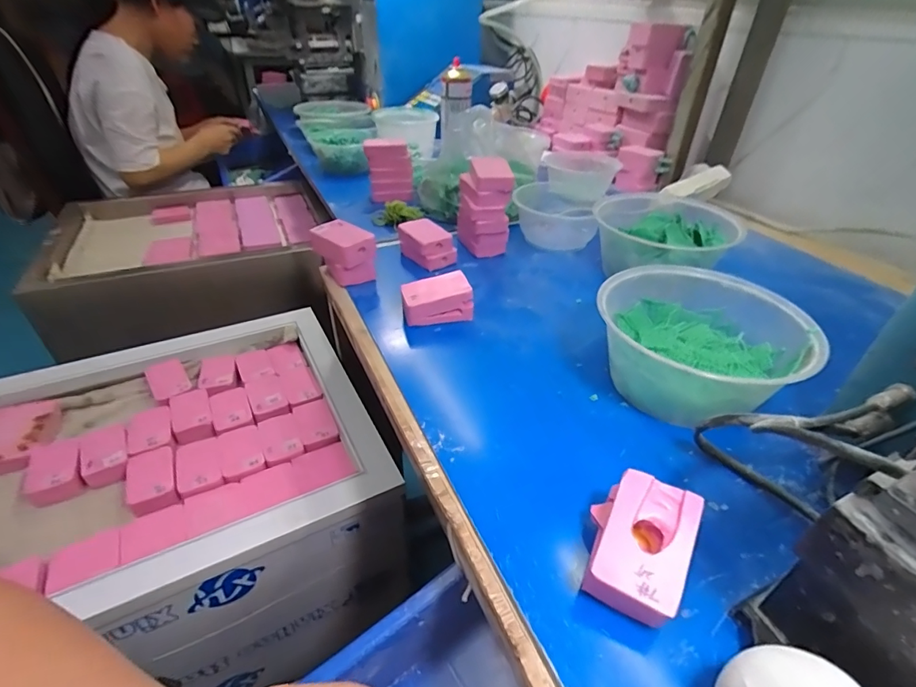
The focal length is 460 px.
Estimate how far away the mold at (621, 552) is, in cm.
26.6
